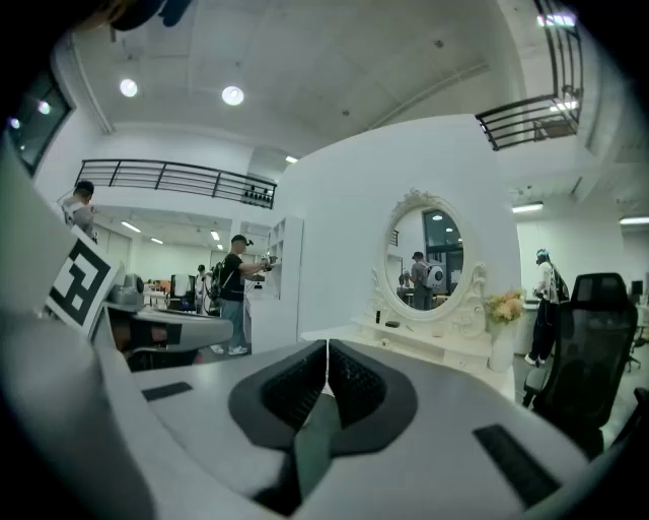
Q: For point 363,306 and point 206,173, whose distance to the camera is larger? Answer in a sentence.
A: Point 206,173 is more distant.
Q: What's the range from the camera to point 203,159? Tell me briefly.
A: Depth: 10.0 feet.
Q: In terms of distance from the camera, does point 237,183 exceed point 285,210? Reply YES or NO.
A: YES
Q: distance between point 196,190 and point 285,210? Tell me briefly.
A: Approximately 8.2 feet.
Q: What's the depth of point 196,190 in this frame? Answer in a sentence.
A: It's about 9.4 feet away.
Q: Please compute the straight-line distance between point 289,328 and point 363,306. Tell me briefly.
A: Approximately 4.0 feet.
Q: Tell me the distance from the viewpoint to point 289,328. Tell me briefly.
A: 6.1 feet, roughly.
